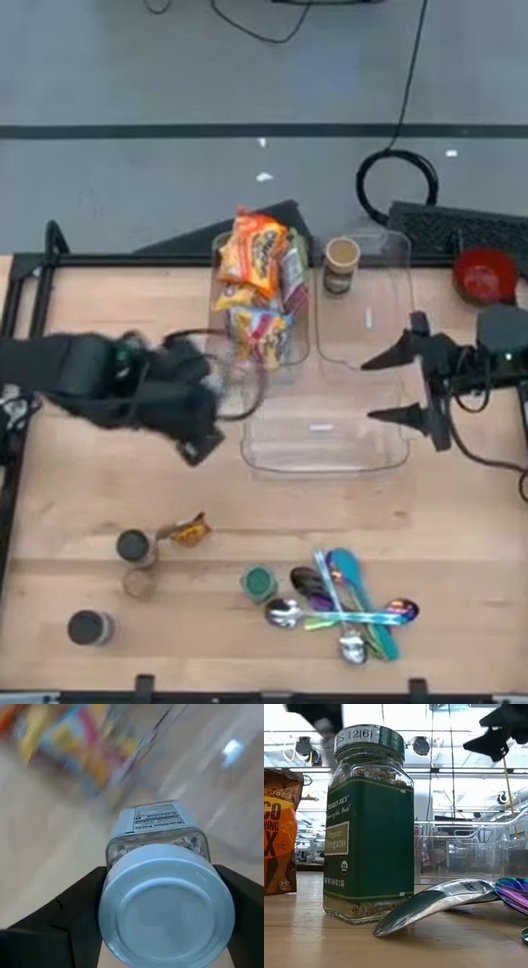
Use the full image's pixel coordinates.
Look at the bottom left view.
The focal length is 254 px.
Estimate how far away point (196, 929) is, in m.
0.08
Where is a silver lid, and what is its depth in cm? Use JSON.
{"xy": [166, 907], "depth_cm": 7.6}
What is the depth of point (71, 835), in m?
0.36
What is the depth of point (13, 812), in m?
0.38
